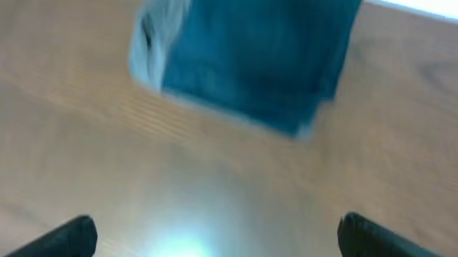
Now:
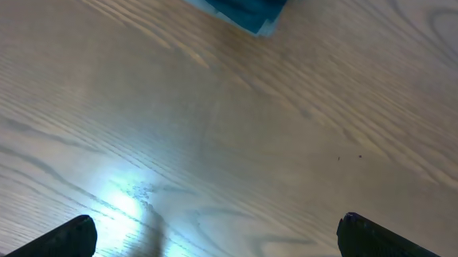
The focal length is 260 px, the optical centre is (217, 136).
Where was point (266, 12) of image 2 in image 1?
[299, 117]
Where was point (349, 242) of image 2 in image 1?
on the gripper
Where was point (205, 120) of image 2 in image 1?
[252, 224]
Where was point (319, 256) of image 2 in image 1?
out of view
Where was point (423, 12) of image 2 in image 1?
out of view
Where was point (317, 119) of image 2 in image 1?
[374, 214]
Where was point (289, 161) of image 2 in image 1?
out of view
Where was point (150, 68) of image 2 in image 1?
[195, 177]
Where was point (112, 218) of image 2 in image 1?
out of view
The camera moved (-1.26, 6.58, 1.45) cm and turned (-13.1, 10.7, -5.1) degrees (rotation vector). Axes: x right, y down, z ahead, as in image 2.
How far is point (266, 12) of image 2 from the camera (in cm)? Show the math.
Match in image 1: (299, 117)
Lens distortion: small
Without the rotation = (299, 117) rotated by (13.1, -10.7, 5.1) degrees = (254, 63)
Shift in y = 63 - 12 = 51 px
Pixels from centre = 63 - 136 = -73 px
Depth = (focal length * move down - pixels from centre * move ahead) / shift = (260 * 6.58 - (-73) * 1.45) / 51 = (1710.8 - (-105.85)) / 51 = 1816.65 / 51 = 35.6 cm
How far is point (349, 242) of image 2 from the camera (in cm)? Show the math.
Match in image 1: it moves with the camera, so can't triangulate
Depth by eye ~ 8.9 cm
